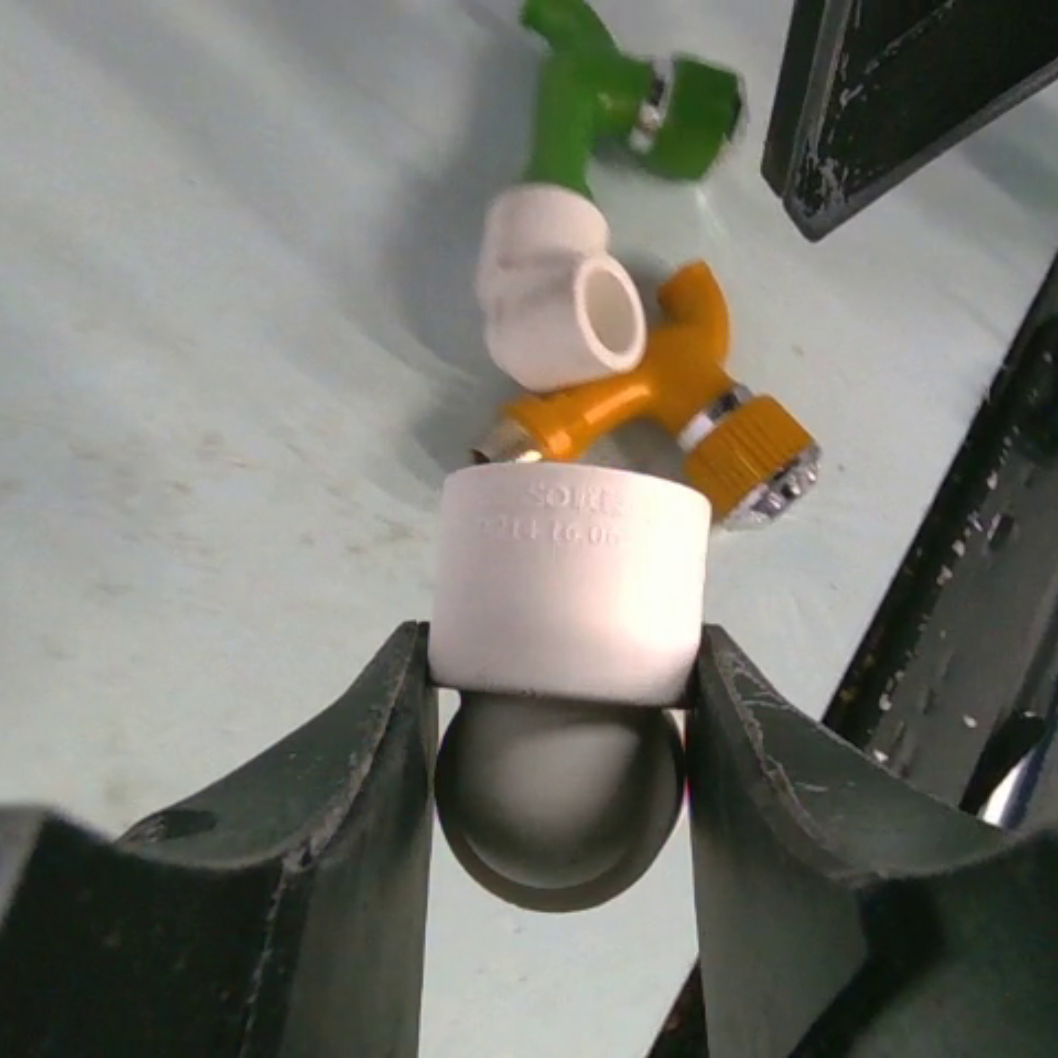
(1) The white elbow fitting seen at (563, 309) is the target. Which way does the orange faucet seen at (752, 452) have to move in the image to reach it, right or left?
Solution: Left.
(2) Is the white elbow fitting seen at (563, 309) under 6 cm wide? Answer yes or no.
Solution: Yes.
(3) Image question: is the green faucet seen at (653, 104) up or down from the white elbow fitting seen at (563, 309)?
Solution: Up.
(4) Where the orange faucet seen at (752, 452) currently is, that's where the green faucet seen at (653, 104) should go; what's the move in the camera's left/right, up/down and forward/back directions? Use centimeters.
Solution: Right 3 cm / down 12 cm / back 3 cm.
